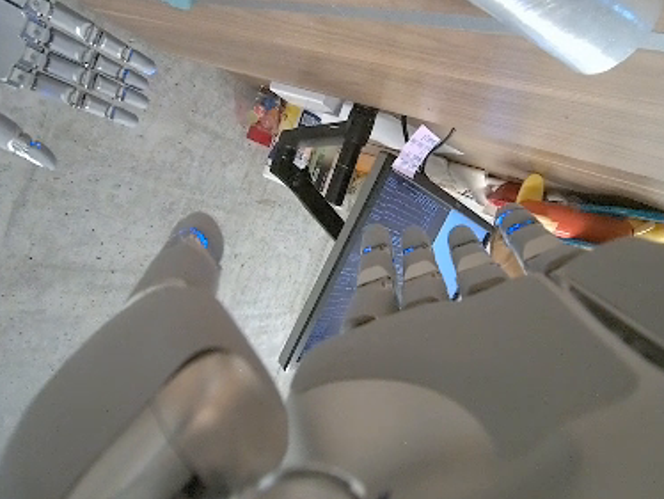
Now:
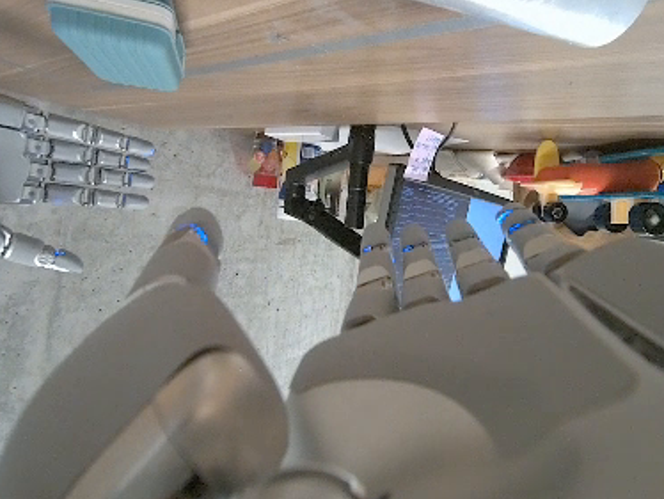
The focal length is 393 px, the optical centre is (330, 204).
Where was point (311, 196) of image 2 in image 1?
[300, 163]
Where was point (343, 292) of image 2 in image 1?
[310, 266]
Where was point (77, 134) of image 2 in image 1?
[80, 30]
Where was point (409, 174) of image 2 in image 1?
[397, 167]
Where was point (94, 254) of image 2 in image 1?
[73, 158]
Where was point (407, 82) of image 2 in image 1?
[415, 72]
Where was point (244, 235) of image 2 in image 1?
[226, 184]
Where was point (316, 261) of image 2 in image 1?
[291, 230]
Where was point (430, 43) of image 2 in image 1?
[444, 36]
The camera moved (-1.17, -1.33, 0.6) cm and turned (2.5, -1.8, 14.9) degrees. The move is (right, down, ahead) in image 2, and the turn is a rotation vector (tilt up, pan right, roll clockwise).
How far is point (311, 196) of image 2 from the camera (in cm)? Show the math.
Same point in image 1: (300, 163)
Lens distortion: small
Without the rotation = (300, 163) rotated by (-2.5, 1.8, -14.9) degrees = (305, 188)
Parallax in y = 188 − 196 = -8 px, too small to triangulate
Estimated depth ≈ 99.7 cm
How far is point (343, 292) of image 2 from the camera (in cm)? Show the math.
Same point in image 1: (310, 266)
Lens distortion: small, but non-square pixels can throw off triangulation
Estimated depth ≈ 168.0 cm
